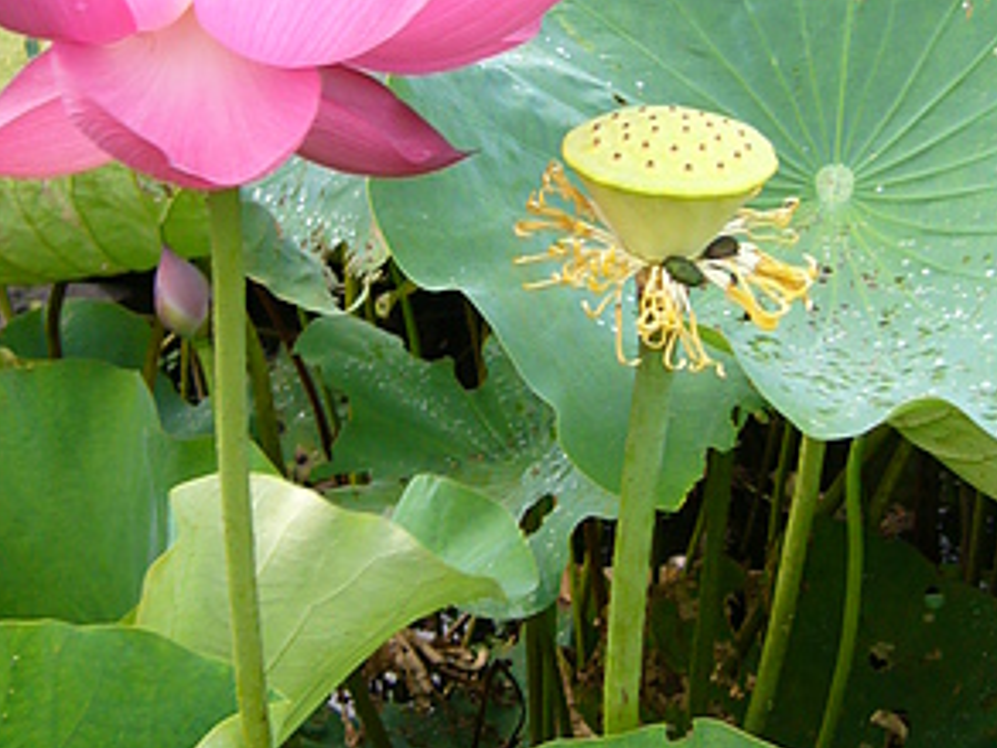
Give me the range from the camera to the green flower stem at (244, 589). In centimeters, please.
about 77.0 cm

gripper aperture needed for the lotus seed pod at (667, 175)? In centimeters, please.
about 5.2 cm

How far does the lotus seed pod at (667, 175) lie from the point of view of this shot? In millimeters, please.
about 750 mm

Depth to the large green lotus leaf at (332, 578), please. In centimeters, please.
about 86.7 cm

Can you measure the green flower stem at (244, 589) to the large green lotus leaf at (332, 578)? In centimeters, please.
about 9.9 cm

